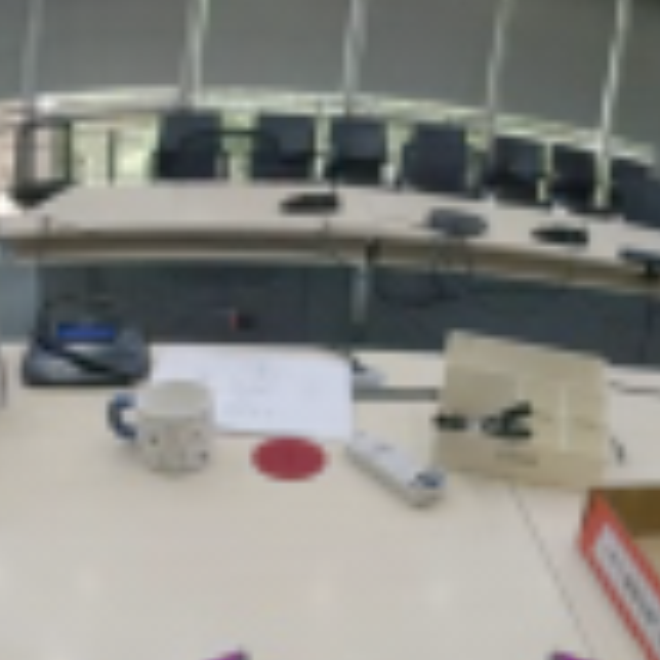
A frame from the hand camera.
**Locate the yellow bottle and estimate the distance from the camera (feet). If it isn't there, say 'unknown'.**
unknown

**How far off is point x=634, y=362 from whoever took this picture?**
The z-distance from the camera to point x=634, y=362 is 7.6 ft.

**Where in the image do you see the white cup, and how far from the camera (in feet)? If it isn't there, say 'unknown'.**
x=168, y=426, 2.2 ft

